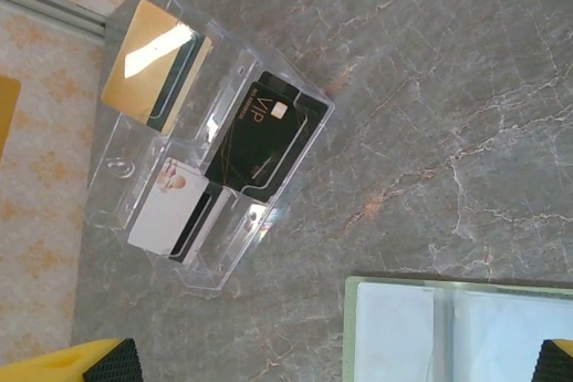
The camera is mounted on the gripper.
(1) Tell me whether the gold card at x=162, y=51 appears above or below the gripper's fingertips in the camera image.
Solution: above
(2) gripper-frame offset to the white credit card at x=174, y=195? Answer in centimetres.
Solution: left 13.1, down 8.0 and forward 24.7
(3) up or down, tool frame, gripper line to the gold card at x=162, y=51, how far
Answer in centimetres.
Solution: up 3.0
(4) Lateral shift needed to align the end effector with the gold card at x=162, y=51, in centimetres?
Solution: left 12.9
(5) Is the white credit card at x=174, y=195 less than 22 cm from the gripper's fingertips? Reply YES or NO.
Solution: NO
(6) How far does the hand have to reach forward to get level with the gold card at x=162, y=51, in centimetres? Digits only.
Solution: 26.5
